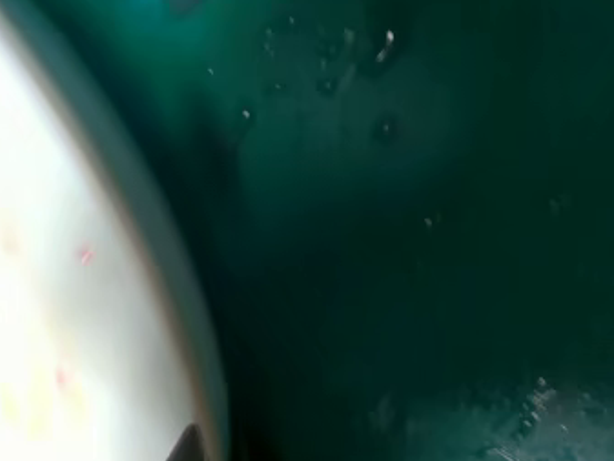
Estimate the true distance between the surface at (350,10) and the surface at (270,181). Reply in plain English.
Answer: About 2.4 centimeters.
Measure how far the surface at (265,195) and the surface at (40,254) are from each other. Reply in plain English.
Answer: I get 4.0 centimeters.
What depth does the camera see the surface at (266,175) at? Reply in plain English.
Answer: Looks like 8.0 centimeters.
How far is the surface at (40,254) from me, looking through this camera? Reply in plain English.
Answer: Approximately 9.2 centimeters.
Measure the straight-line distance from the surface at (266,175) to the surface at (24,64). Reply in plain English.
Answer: Around 3.9 centimeters.
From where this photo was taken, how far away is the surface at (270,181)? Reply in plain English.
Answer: Roughly 8.0 centimeters.
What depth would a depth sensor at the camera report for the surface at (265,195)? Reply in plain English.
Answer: 8.1 centimeters from the camera.
